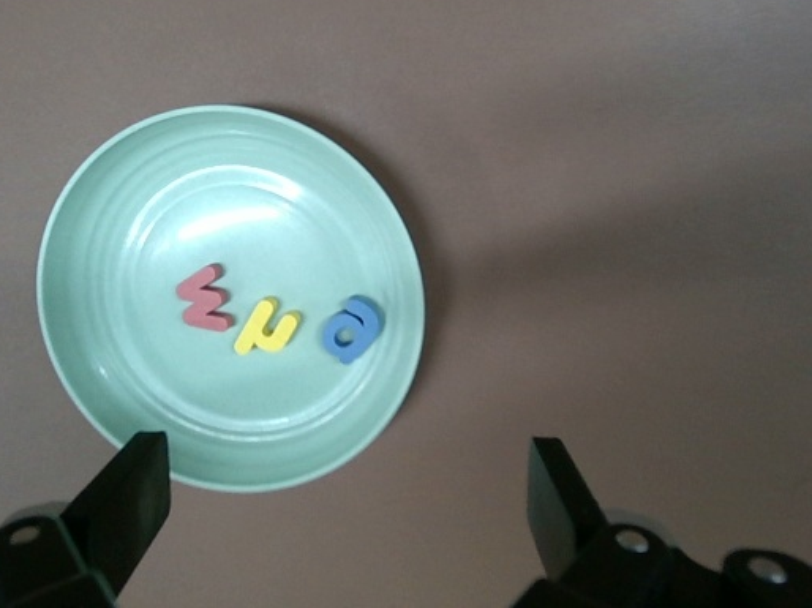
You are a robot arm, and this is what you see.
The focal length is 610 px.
Input: side-to-side offset of the green plate at column 92, row 204 from fingertips
Answer in inches. Tell me briefly.
Output: Around 5.6 inches to the left.
Input: Up or down relative to the camera picture to get the arm pointing at the green plate at column 92, row 204? Tell me briefly.
Output: The answer is up.
Input: Along the approach direction, how far must the gripper still advance to reach the green plate at column 92, row 204, in inches? Tell me briefly.
Output: 6.1 inches in the pointing direction.
